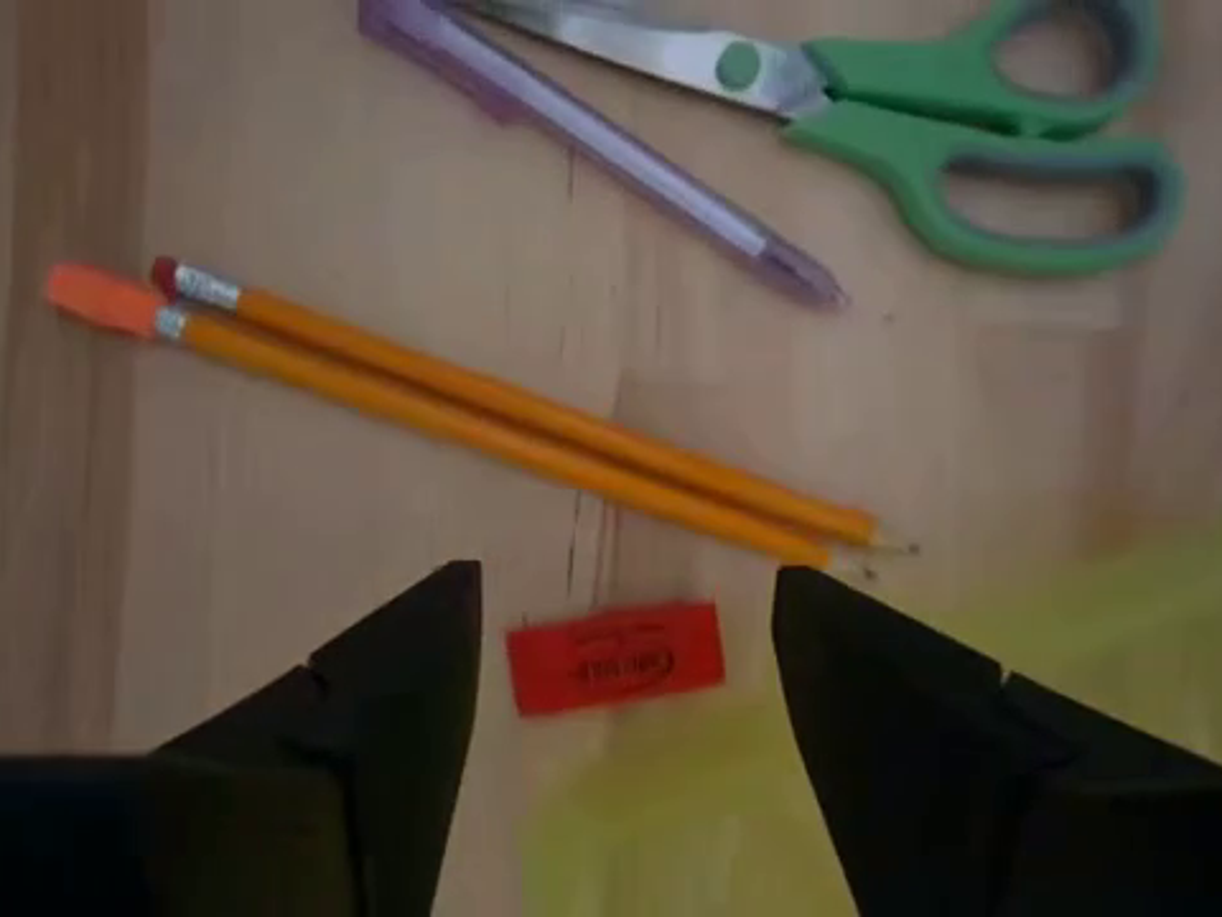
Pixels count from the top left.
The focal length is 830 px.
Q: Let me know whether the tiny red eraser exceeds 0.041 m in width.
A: No.
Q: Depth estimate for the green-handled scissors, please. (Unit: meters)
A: 0.214 m.
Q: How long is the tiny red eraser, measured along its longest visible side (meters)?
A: 0.054 m.
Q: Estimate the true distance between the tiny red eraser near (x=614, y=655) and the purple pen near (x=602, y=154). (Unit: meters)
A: 0.124 m.
